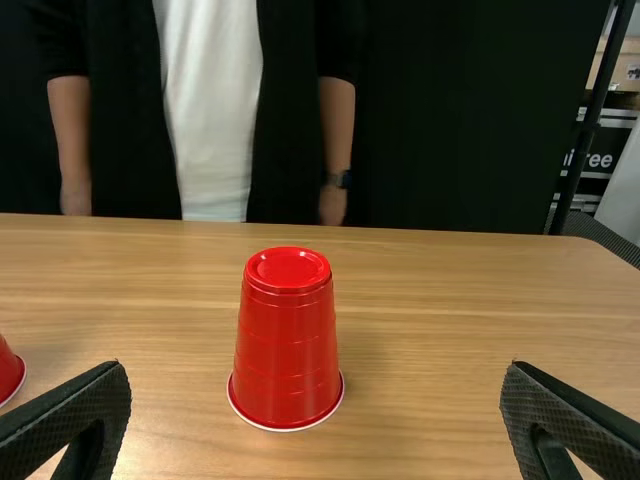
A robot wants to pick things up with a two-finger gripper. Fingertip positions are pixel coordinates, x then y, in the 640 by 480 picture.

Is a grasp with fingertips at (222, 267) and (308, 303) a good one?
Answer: No

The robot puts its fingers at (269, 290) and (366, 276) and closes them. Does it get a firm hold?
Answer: No

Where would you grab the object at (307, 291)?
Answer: [[224, 309], [347, 310]]

